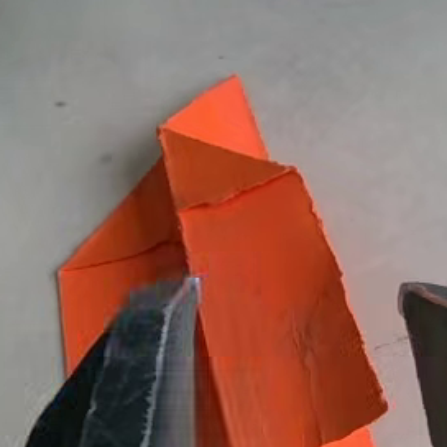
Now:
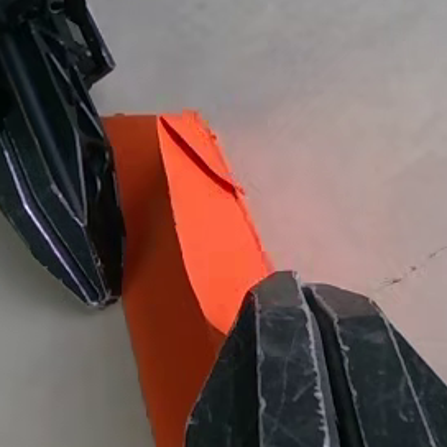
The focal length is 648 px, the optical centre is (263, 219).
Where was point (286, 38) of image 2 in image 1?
[316, 121]
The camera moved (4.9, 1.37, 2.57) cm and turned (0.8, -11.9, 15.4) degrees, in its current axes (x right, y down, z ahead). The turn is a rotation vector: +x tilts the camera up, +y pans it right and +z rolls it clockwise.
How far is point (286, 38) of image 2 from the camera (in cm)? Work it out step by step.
Match in image 1: (316, 121)
Lens distortion: small
With the camera's turn undone = (316, 121) rotated by (-0.8, 11.9, -15.4) degrees = (426, 98)
Parallax in x = 426 - 286 = 140 px
Pixels from centre = 426 - 263 = 163 px
Depth = (focal length * move right - pixels from centre * move ahead) / parallax = (648 * 4.9 - 163 * 2.57) / 140 = (3175.2 - 418.91) / 140 = 2756.29 / 140 = 19.7 cm
